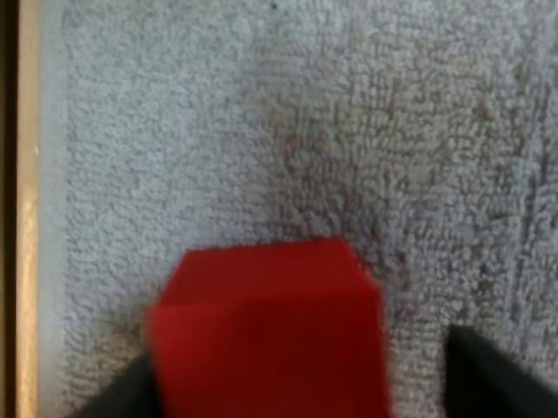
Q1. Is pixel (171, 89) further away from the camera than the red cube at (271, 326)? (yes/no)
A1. Yes.

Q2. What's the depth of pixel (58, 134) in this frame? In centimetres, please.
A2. 12 centimetres.

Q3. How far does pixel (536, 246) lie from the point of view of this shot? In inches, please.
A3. 5 inches.

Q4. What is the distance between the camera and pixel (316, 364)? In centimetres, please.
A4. 9 centimetres.

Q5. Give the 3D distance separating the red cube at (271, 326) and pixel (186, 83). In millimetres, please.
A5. 62 millimetres.

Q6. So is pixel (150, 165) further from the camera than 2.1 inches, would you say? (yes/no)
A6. Yes.

